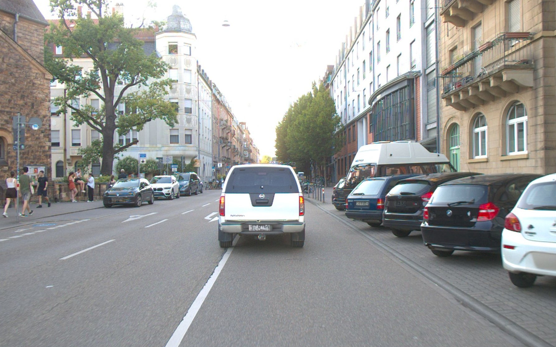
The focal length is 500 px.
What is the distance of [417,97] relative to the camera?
32.2 meters

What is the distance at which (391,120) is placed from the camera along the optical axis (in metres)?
35.7

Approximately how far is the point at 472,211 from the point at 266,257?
3.76 m

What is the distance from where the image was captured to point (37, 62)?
27571mm

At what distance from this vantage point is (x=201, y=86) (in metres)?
74.4

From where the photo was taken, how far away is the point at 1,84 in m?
25.9

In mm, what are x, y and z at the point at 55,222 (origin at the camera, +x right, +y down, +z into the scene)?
(-7799, 1630, 17755)

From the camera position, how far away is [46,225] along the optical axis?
16857mm

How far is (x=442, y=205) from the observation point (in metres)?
8.54

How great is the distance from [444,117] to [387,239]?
55.5 feet

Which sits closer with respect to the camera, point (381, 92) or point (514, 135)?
point (514, 135)

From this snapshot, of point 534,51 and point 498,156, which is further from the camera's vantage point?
point 498,156

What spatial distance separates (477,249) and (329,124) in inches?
1926

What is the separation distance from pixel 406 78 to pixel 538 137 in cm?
1670

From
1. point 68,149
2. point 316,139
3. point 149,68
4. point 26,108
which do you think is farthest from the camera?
point 68,149

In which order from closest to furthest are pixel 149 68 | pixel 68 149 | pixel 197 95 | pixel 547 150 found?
pixel 547 150 → pixel 149 68 → pixel 68 149 → pixel 197 95

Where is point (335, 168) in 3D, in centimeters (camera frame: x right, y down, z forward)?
(894, -80, 7807)

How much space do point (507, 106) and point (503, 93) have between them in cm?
48

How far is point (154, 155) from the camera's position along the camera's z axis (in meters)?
63.4

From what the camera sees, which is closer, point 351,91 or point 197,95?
point 351,91

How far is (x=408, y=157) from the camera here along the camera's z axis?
17.2m

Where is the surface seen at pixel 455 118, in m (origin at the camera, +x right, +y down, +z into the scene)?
(8.99, -2.63, 25.36)

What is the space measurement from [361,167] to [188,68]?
49603 millimetres
